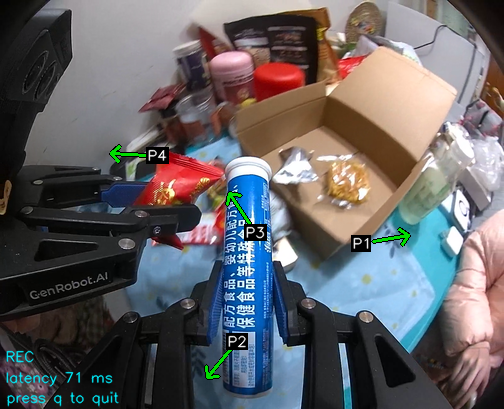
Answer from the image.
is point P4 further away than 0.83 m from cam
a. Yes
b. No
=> b. No
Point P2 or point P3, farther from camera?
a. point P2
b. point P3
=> a. point P2
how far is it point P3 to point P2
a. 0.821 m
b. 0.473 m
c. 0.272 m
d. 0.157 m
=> c. 0.272 m
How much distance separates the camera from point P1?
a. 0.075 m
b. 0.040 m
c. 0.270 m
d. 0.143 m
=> c. 0.270 m
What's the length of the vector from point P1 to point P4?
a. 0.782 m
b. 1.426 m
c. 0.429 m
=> a. 0.782 m
